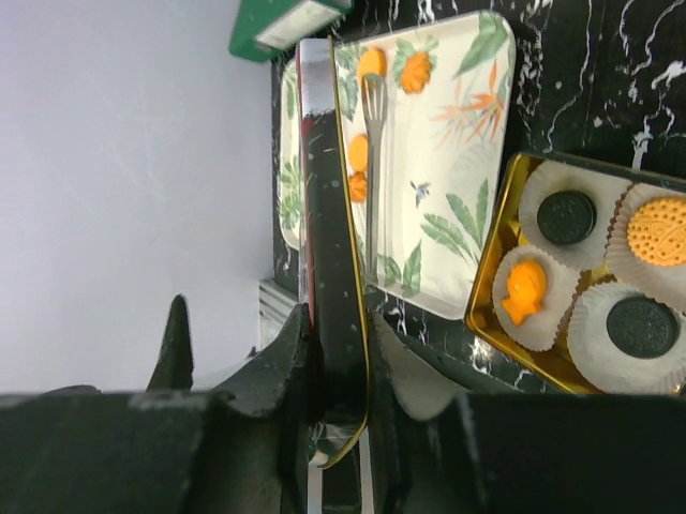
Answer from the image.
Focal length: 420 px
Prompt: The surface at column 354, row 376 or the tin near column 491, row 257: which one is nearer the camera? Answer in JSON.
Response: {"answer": "surface at column 354, row 376"}

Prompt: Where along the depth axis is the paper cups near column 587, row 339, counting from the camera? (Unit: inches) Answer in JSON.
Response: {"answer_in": 13.4}

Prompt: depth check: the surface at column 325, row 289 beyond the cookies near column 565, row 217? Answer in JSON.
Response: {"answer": false}

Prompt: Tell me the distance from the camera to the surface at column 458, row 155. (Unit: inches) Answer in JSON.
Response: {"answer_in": 17.4}

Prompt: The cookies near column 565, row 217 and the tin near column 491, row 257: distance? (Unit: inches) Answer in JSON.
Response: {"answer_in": 2.8}

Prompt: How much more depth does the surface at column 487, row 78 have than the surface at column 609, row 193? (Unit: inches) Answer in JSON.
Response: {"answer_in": 3.3}

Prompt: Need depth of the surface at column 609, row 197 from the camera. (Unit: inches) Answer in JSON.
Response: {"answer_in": 12.6}

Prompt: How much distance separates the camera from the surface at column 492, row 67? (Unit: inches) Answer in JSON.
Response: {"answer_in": 15.6}

